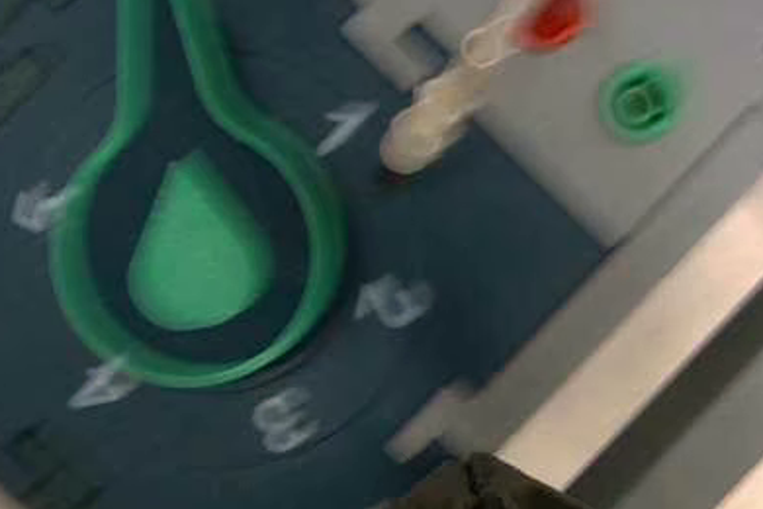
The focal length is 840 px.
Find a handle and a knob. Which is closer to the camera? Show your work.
Handle: pixel (697, 306), depth ~ 22.6 cm
Knob: pixel (194, 255), depth ~ 13.9 cm
Compare the depths: 13.9 < 22.6
Closer to the camera: knob
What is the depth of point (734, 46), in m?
0.142
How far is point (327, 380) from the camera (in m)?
0.144
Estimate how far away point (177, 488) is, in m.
0.144
